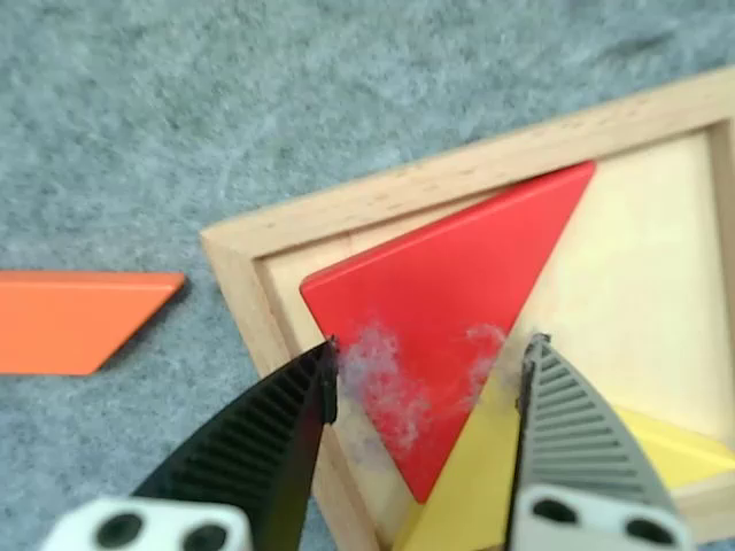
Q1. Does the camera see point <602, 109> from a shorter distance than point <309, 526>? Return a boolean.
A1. True

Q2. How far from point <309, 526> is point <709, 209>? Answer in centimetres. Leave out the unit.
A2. 13.5

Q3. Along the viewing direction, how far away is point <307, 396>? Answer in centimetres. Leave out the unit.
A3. 10.8

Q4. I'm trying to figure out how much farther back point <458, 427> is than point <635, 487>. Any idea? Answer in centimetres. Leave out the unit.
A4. 5.1

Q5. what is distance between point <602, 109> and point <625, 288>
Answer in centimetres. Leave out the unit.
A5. 4.4

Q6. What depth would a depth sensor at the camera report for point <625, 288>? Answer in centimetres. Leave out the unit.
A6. 12.7

